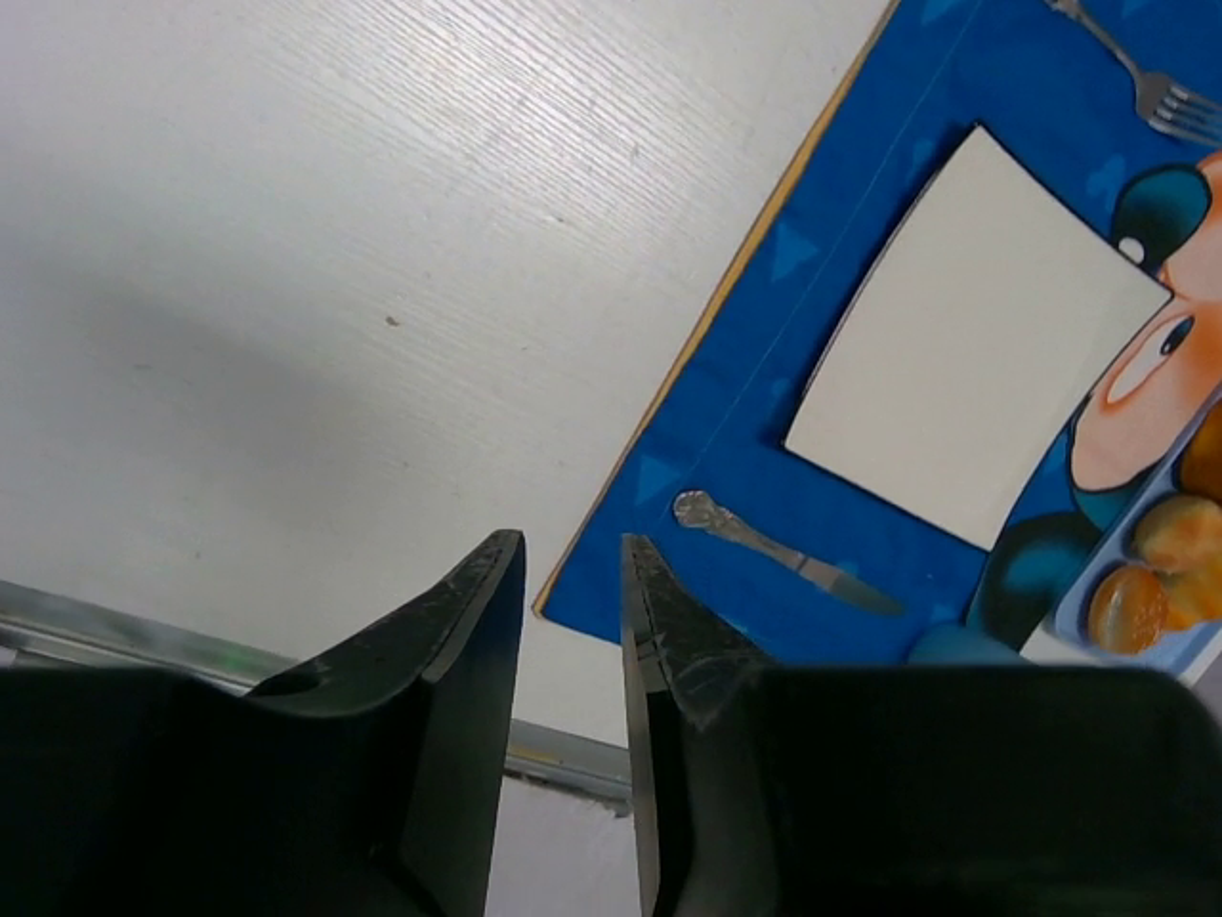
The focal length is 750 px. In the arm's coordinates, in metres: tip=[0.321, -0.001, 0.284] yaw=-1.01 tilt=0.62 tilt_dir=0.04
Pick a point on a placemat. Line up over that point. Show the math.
Placemat: pixel (1012, 67)
Spot straight below the gripper: (416, 325)
Error right in the picture ≈ 0.344 m
Error up in the picture ≈ 0.131 m
Picture right, in the arm's axes = (cos(yaw), sin(yaw)) = (cos(-1.01), sin(-1.01)) = (0.532, -0.847)
Picture up, in the arm's axes = (-sin(yaw), cos(yaw)) = (0.847, 0.532)
Move = error right · picture right + error up · picture up = 0.344 · (0.532, -0.847) + 0.131 · (0.847, 0.532) = (0.294, -0.222) m
Goal = tip + move = (0.321, -0.001) + (0.294, -0.222) = (0.615, -0.223) m
Length of the move = √(0.294² + (-0.222)²) = 0.368 m
Lined up before the move (within 0.02 m)? 0.368 ≥ 0.02, so no
